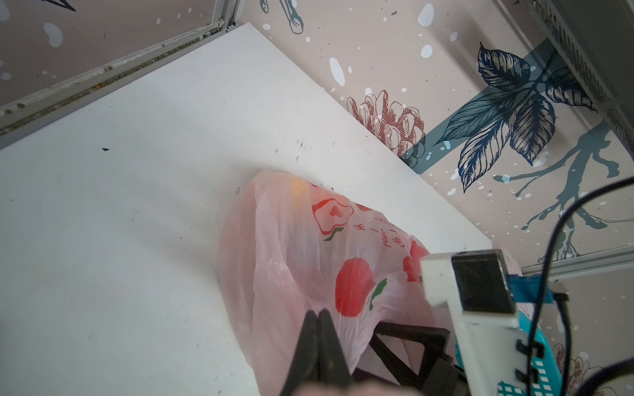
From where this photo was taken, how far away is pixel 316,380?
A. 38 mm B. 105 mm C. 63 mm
C
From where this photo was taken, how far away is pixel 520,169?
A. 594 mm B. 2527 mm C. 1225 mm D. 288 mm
A
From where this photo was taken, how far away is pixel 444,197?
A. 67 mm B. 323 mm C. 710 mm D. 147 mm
C
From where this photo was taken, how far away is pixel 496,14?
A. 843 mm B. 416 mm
B
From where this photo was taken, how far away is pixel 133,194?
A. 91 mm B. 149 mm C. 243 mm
C
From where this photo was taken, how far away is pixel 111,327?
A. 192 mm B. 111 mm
A
